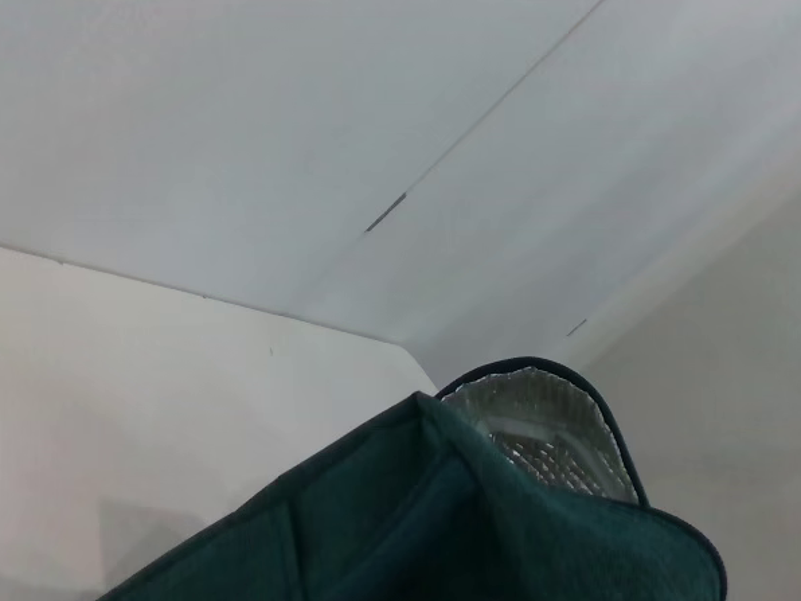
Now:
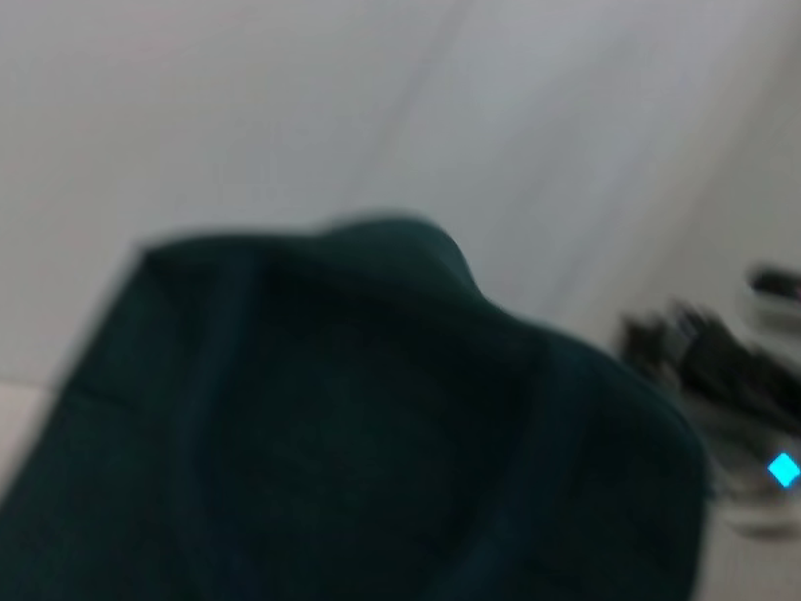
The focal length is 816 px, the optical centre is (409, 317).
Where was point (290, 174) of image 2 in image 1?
[423, 82]
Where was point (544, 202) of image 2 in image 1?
[677, 152]
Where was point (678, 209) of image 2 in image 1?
out of view
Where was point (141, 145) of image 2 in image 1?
[264, 24]
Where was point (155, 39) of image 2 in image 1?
out of view
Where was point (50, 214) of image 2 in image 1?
[136, 85]
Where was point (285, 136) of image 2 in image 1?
[432, 39]
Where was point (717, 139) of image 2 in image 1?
out of view
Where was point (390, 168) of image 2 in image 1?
[533, 93]
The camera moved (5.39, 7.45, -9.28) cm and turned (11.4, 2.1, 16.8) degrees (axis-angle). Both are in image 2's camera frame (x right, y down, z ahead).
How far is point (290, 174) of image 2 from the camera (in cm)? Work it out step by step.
Match in image 1: (423, 82)
Lens distortion: small
With the camera's turn undone = (423, 82) rotated by (-11.4, -2.1, -16.8) degrees = (350, 258)
Parallax in y = 258 - 174 = 84 px
Pixels from centre = 258 - 317 = -59 px
Depth = (focal length * move down - pixels from centre * move ahead) / parallax = (816 * 7.45 - (-59) * (-9.28)) / 84 = (6079.2 - 547.52) / 84 = 5531.68 / 84 = 65.9 cm
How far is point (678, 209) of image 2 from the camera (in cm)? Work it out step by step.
Match in image 1: out of view, so can't triangulate
Estimated depth ~ 157.2 cm
